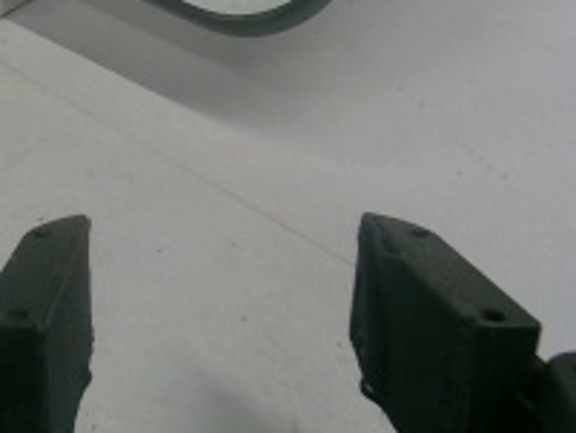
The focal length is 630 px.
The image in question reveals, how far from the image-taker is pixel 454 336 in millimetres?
77

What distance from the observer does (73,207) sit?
0.165 metres

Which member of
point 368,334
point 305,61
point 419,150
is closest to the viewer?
point 368,334

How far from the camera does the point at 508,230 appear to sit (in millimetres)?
186

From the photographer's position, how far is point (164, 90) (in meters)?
0.201

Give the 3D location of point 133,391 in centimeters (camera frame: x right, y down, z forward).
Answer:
(-3.5, 3.9, 13.6)

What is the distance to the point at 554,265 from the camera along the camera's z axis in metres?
0.181

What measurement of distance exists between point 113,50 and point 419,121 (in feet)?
0.344

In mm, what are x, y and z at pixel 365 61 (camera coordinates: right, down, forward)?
(25, -54, 226)

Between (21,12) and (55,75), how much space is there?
0.040 meters

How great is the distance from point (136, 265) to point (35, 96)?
74 millimetres

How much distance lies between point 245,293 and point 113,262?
0.114 ft

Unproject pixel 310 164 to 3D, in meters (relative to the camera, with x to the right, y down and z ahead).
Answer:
(0.006, -0.015, 0.190)

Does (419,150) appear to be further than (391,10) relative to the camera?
No

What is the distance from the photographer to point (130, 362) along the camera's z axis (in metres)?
0.140

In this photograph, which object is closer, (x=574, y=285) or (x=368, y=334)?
(x=368, y=334)

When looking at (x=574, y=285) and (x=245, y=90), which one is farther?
(x=245, y=90)

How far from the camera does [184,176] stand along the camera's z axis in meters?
0.179

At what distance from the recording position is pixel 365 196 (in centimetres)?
18.5

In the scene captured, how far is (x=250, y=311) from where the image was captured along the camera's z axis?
0.154m

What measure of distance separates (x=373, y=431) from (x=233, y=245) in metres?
0.057

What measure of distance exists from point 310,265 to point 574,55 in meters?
0.141

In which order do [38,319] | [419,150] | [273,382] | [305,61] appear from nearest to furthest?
1. [38,319]
2. [273,382]
3. [419,150]
4. [305,61]
